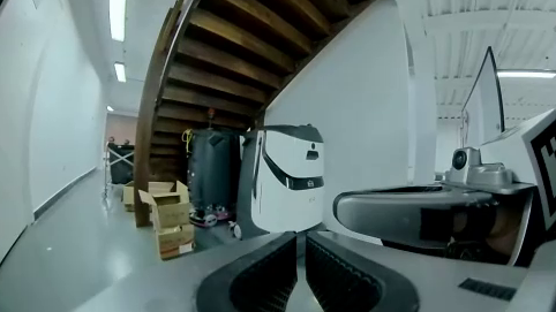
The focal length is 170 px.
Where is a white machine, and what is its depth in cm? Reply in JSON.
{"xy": [280, 185], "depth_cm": 125.3}
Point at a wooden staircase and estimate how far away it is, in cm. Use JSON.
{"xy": [301, 1], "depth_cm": 126.2}
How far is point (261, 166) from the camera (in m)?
1.339
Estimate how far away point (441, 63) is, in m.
2.482
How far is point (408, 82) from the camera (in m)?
1.302
